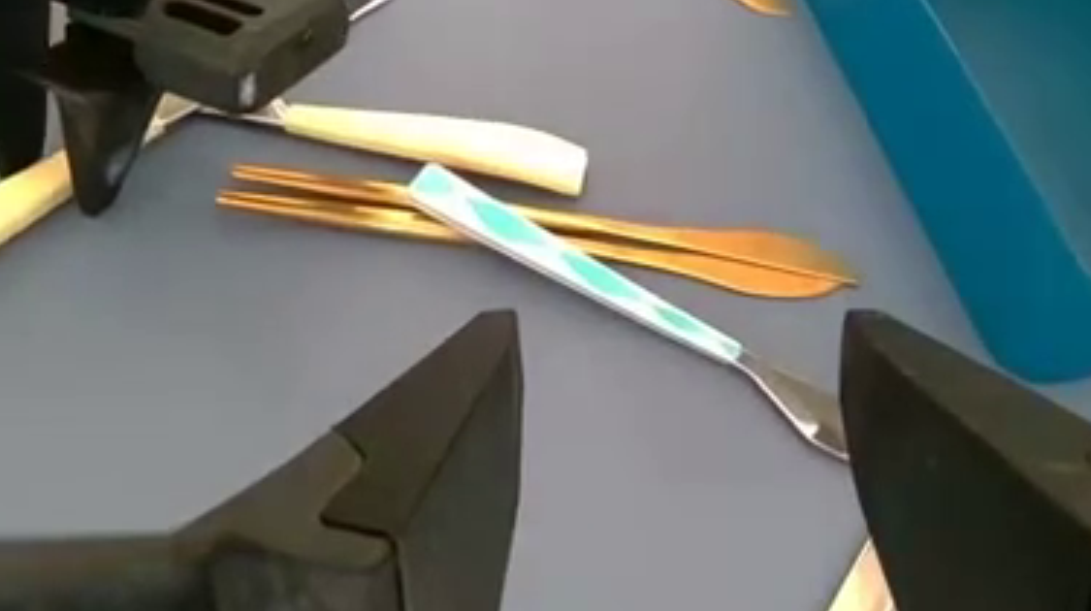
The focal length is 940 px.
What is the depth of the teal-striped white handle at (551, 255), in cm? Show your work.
Physical size ≈ 12.0 cm
Endpoints: (414, 179), (737, 359)
Apparent size = √((737 - 414)² + (359 - 179)²) = 370 px
Distance from the camera = focal length · physical size / apparent size = 940 · 12.0 / 370 = 30.5 cm
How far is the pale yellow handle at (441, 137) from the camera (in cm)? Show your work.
Physical size ≈ 10.8 cm
Endpoints: (292, 105), (585, 169)
Apparent size = √((585 - 292)² + (169 - 105)²) = 300 px
Distance from the camera = focal length · physical size / apparent size = 940 · 10.8 / 300 = 33.8 cm
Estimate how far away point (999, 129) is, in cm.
28.2
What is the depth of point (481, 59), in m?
0.37
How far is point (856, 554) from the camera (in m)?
0.27
